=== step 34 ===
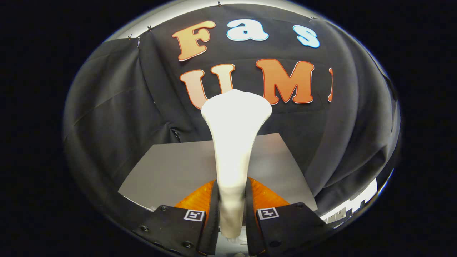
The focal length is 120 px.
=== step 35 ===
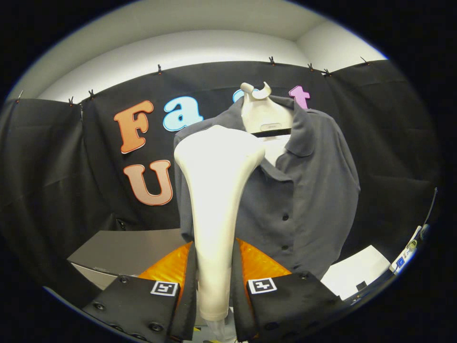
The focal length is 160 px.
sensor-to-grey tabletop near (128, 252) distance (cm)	40.0
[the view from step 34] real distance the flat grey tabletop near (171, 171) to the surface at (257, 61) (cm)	70.9
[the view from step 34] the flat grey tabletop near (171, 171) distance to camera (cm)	30.7
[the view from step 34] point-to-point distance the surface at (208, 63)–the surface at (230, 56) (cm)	14.4
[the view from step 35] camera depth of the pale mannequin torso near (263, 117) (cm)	33.0
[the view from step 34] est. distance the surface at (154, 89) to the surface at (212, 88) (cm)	48.5
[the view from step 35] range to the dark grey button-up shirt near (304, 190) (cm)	32.9
